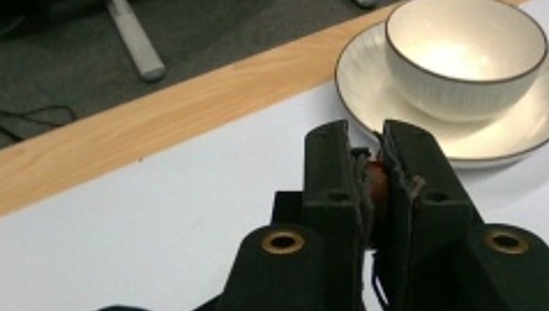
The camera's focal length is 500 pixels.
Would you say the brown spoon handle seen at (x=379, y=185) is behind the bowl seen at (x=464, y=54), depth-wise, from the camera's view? No.
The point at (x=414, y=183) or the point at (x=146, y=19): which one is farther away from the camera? The point at (x=146, y=19).
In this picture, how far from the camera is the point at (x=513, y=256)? About 6.8 centimetres.
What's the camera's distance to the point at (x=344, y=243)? About 8.0 centimetres.
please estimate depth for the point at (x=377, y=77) About 41.9 centimetres.
